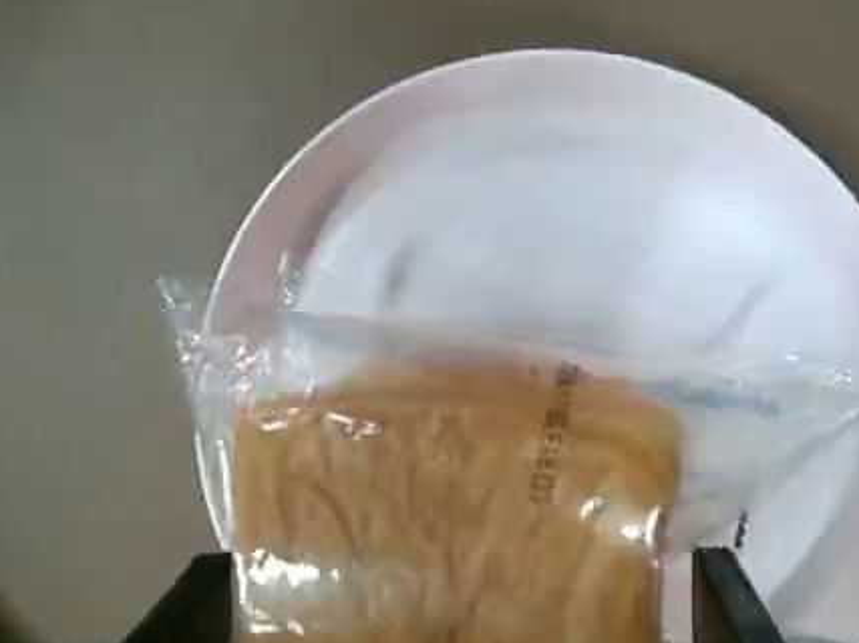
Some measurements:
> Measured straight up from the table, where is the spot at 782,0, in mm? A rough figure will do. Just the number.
0
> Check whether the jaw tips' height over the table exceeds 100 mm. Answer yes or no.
no
